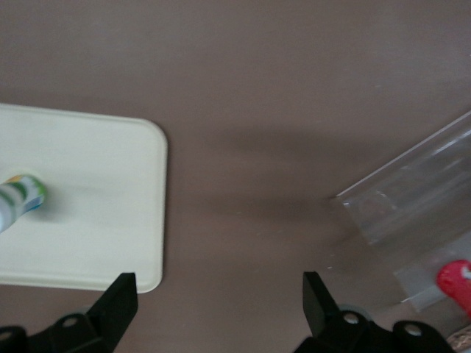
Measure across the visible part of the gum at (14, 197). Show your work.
True size ≈ 4.4 cm
Edges: (4, 182), (24, 212)
Size in pixels = sqrt((24 - 4)^2 + (212 - 182)^2) = 36 px
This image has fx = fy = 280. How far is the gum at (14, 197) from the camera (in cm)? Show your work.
Distance = focal length * true size / size in pixels = 280 * 4.4 / 36 = 34.2 cm
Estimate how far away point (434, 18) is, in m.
0.344
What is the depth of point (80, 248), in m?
0.423
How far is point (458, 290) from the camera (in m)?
0.323
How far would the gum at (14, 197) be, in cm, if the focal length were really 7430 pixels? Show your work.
Distance = focal length * true size / size in pixels = 7430 * 4.4 / 36 = 908.1 cm
